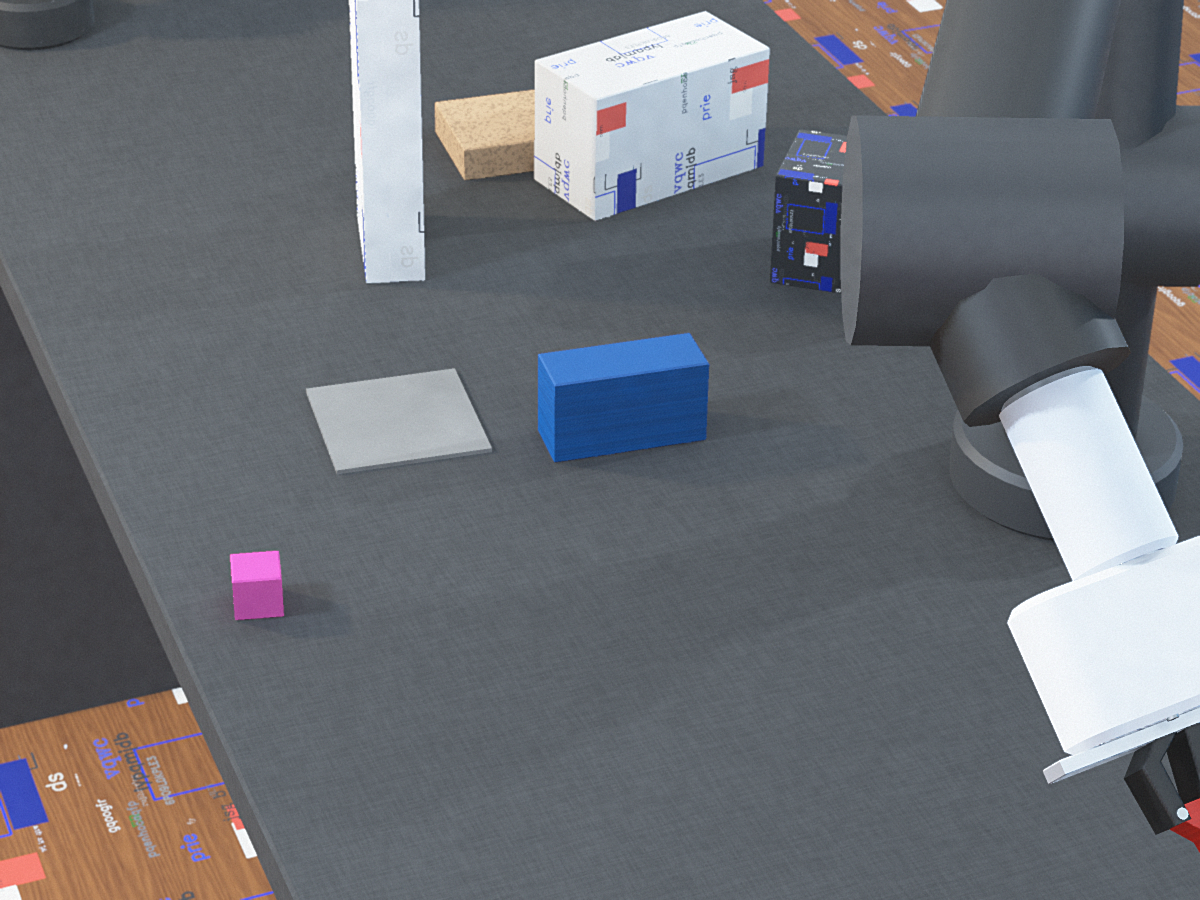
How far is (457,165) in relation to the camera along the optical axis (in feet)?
5.92

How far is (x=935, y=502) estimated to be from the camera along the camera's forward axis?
149.0cm

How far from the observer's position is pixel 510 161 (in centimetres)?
179.5

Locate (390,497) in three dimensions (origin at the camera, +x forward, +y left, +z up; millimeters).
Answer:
(1486, 112, -25)

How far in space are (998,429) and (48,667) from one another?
1.21 metres

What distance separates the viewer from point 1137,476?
1074 millimetres

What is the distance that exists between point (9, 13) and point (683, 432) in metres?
0.67

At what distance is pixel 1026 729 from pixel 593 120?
0.55 m

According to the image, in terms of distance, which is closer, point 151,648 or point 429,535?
point 429,535

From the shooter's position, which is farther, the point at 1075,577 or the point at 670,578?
the point at 670,578

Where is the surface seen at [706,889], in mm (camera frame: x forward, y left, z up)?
(1231, -47, -195)

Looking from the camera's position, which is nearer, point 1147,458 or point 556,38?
point 1147,458

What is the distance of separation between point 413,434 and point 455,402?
40 mm

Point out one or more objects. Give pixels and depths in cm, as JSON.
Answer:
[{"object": "block", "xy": [257, 585], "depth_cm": 138.2}]

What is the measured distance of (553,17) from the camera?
2.01 meters

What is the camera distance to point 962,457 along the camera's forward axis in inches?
58.17

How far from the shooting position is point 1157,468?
1457 millimetres

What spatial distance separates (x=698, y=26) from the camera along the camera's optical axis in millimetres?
1793
